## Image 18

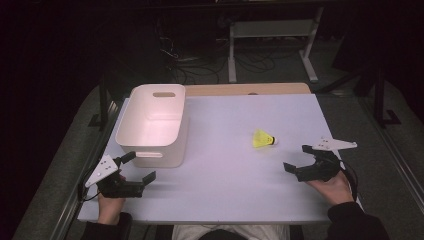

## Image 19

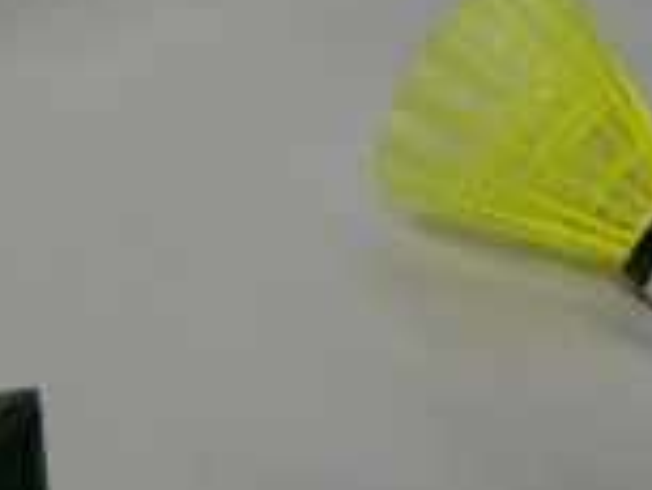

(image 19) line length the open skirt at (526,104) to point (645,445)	73 millimeters.
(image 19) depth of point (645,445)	169 millimeters.
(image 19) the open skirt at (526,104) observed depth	192 millimeters.
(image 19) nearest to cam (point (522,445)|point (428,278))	Point (522,445).
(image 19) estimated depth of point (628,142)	191 millimeters.
